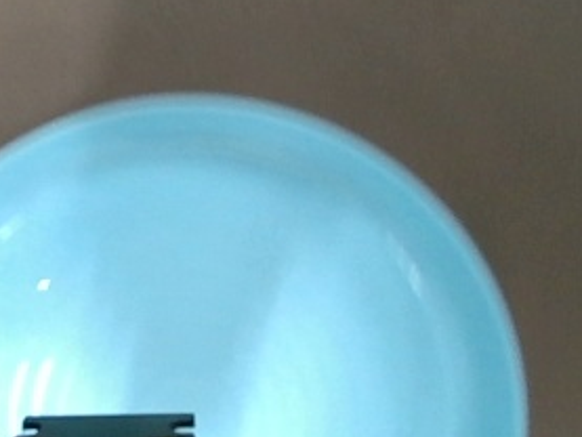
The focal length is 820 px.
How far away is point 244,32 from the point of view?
0.235 meters

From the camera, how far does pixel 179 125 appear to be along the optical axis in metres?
0.218

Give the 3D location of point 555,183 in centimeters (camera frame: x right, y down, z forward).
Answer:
(7.6, -1.0, 25.4)

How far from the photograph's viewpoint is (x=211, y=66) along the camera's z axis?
233mm

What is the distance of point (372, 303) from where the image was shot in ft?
0.779

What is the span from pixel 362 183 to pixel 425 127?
30 mm

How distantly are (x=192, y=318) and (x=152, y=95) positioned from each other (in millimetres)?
64

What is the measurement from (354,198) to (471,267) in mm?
37

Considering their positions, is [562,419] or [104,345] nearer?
[104,345]

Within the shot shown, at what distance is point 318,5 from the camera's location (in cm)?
23.8

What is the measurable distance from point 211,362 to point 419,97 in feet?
0.317

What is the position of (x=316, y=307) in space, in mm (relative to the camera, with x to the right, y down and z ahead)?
(7, 25, 235)

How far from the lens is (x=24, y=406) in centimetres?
21.9

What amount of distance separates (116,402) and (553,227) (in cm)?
13.8

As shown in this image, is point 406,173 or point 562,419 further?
point 562,419

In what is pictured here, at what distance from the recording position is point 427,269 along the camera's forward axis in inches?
9.28

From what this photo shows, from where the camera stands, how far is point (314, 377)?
0.775 feet

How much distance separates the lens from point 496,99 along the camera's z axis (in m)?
0.249

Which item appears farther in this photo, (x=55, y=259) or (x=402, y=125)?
(x=402, y=125)

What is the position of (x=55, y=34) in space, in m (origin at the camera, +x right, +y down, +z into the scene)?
(-0.066, -0.052, 0.225)

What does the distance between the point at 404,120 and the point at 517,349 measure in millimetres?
71
